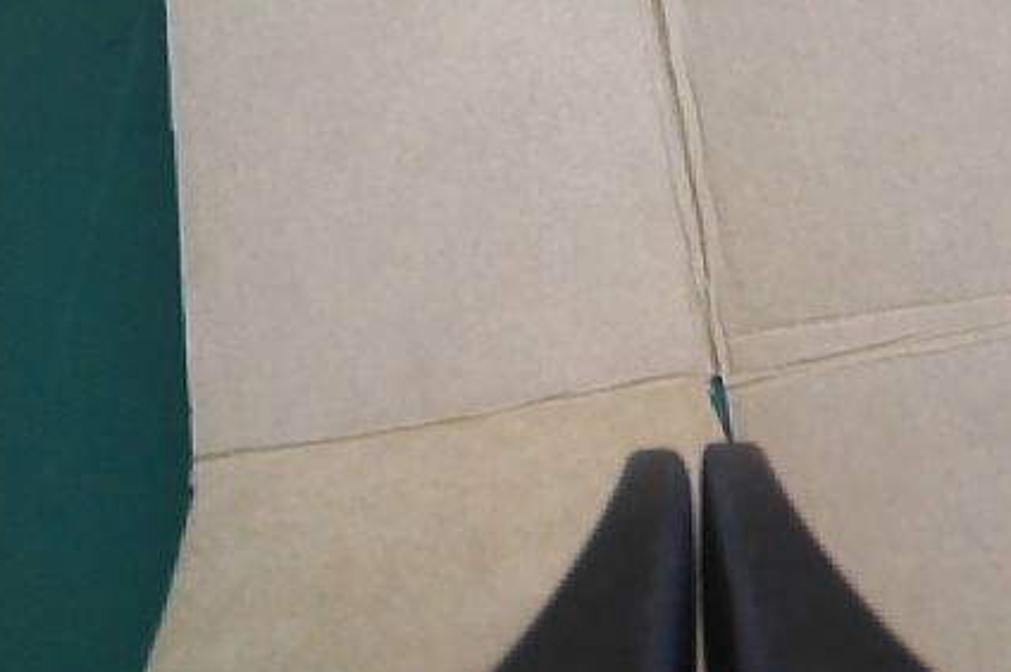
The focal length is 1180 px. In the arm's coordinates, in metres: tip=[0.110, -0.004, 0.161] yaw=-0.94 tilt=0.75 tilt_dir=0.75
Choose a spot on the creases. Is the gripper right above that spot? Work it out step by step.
Creases: pixel (716, 368)
Going straight down, the gripper lands at: (753, 594)
Offset right in the picture ≈ -0.005 m
Offset up in the picture ≈ 0.039 m
Picture right, in the arm's axes = (cos(yaw), sin(yaw)) = (cos(-0.94), sin(-0.94)) = (0.590, -0.808)
Picture up, in the arm's axes = (-sin(yaw), cos(yaw)) = (0.808, 0.590)
Move = offset right × picture right + offset up × picture up = -0.005 × (0.590, -0.808) + 0.039 × (0.808, 0.590) = (0.029, 0.027) m
Target = tip + move = (0.110, -0.004) + (0.029, 0.027) = (0.139, 0.023) m
Distance to move = √(0.029² + 0.027²) = 0.040 m
Lined up (within 0.02 m)? 0.040 ≥ 0.02, so no
